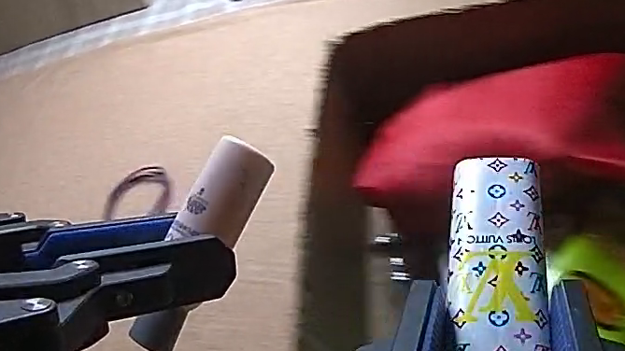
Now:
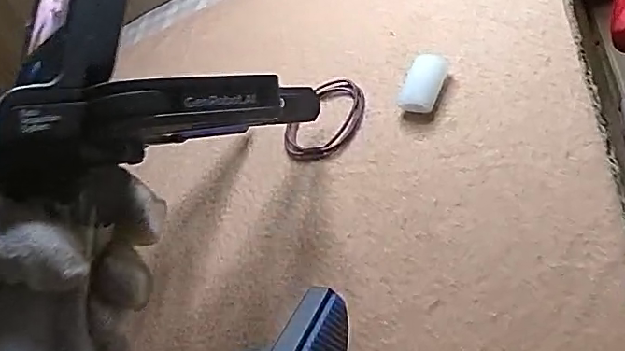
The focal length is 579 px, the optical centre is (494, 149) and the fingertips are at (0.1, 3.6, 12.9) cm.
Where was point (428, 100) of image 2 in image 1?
[214, 205]
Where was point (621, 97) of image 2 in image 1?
[367, 244]
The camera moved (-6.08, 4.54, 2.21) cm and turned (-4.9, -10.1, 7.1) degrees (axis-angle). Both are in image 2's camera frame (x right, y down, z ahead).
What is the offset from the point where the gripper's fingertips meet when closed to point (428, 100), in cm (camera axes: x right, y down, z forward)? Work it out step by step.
Same point in image 1: (214, 205)
Lens distortion: too large to triangulate
Depth by eye ≈ 28.9 cm
Right of the camera = (x − centre x) × depth / focal length = (428 − 494) × 28.9 / 579 = -3.3 cm
Down from the camera = (y − centre y) × depth / focal length = (100 − 149) × 28.9 / 579 = -2.4 cm
From the fingertips = (right, down, depth) − fingertips = (-3.3, -2.4, 28.9) − (0.1, 3.6, 12.9) = (-3.4, -6.0, 16.0) cm
If I closed now, would that point be between the fingertips? no
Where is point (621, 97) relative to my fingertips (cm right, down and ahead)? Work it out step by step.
Same point in image 1: (367, 244)
Lens distortion: small
Corrected for the turn = (367, 244) rotated by (4.9, 10.1, -7.1) degrees = (481, 201)
Shift in x = 481 − 621 = -140 px
Pixels from centre = 481 − 494 = -13 px
Depth = (focal length × move right − pixels from centre × move ahead) / shift = (579 × (-6.08) − (-13) × 2.21) / (-140) = (-3520.32 − (-28.73)) / (-140) = -3491.59 / (-140) = 24.9 cm
Right of the camera ≈ 5.6 cm
Down from the camera ≈ -2.3 cm
From the fingertips = (right, down, depth) − fingertips = (5.6, -2.3, 24.9) − (0.1, 3.6, 12.9) = (5.5, -5.9, 12.0) cm
If I closed now, would that point be between the fingertips? no
